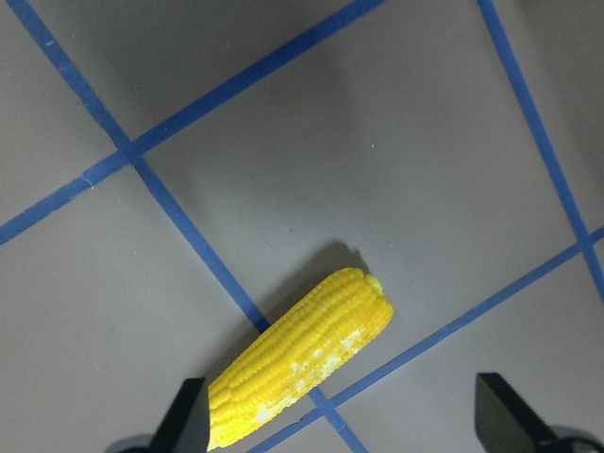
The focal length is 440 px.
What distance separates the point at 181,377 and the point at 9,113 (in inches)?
7.94

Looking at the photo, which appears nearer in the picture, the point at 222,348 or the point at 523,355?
the point at 222,348

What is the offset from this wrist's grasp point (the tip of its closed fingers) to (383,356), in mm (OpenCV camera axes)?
(48, 41, 175)

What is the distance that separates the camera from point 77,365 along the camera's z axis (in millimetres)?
300

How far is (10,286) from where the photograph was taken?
279 millimetres

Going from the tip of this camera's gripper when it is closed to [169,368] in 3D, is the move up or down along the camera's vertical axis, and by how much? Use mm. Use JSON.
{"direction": "down", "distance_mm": 42}

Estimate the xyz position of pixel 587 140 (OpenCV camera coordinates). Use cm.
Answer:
(20.3, -6.3, 31.3)

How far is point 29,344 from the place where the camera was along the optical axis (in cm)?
29.1

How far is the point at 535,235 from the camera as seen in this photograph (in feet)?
1.081

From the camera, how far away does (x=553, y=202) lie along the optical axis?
32.4cm

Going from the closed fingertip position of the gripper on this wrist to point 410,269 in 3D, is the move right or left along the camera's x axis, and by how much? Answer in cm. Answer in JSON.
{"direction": "right", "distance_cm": 6.5}

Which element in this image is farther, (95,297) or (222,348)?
(222,348)

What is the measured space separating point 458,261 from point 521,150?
90 mm

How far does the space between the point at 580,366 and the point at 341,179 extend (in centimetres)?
26.9

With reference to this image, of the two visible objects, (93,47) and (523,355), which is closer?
(93,47)

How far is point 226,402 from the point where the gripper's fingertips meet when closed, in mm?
145

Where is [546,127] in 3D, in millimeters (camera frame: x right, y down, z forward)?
(170, -71, 307)

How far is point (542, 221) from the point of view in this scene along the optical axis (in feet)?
1.073

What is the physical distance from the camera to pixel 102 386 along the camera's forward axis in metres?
0.307

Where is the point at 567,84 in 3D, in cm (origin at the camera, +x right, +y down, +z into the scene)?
(18.0, -9.9, 29.9)

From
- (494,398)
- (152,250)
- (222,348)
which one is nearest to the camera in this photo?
(494,398)

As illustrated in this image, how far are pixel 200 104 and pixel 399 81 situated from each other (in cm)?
12.8

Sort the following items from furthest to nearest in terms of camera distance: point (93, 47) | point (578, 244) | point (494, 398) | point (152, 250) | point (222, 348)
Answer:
point (578, 244) > point (222, 348) > point (152, 250) > point (93, 47) > point (494, 398)

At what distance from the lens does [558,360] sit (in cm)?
36.4

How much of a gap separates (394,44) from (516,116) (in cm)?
10.1

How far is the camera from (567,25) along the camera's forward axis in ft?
0.946
